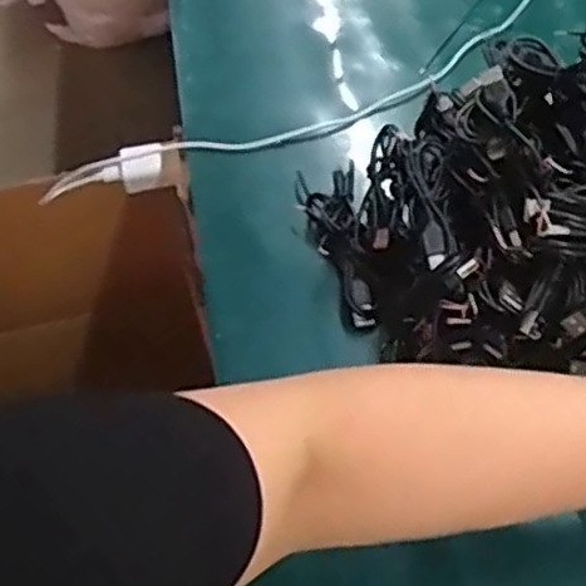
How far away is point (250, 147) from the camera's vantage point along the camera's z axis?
0.621 meters

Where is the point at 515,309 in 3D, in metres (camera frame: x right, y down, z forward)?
(0.109, 0.007, 0.403)

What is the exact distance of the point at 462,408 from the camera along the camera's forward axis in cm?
34.8

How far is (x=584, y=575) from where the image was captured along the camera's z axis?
41.1 cm

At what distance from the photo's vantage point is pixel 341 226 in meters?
0.526

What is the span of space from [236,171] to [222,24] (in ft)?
0.684

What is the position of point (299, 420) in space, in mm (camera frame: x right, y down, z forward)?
(4, 49, 336)

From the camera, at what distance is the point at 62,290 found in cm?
87.5

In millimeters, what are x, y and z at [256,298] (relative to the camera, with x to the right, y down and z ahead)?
(-22, 1, 535)

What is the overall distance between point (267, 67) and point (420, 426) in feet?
1.388

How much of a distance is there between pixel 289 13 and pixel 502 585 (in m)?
0.520

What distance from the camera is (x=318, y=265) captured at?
55.8 cm

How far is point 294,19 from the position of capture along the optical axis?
72.9cm

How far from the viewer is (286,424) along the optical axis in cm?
33.4

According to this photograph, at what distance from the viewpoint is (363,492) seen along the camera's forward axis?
0.353 m
